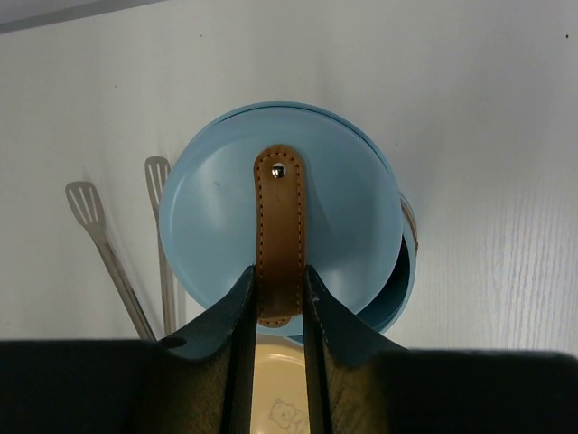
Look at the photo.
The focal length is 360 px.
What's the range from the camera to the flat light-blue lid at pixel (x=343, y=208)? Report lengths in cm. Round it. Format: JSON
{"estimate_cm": 14}

